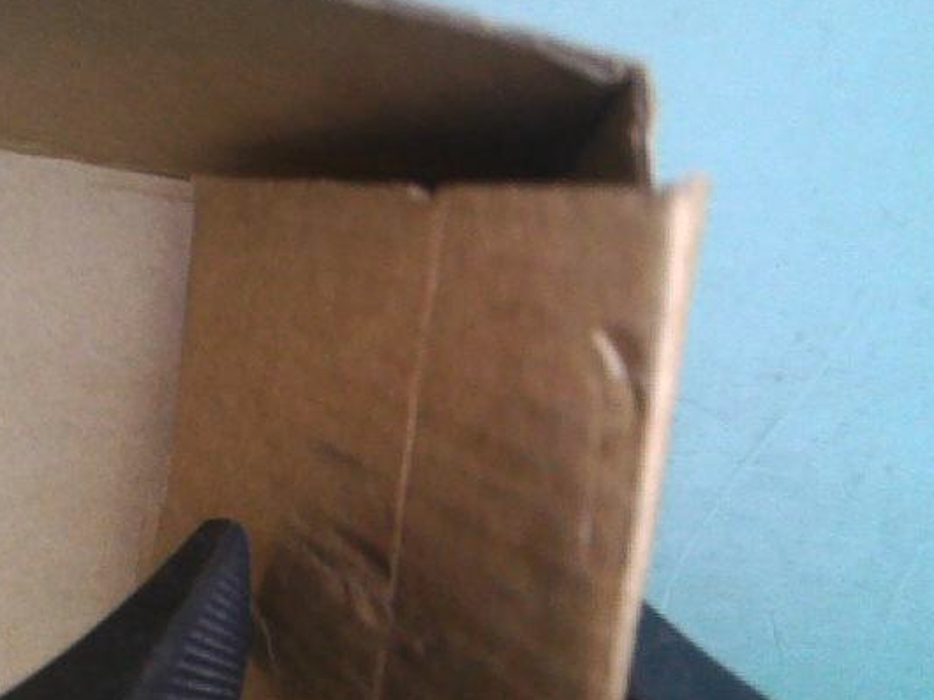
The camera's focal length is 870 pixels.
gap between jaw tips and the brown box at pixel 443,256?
Close to 5.1cm.
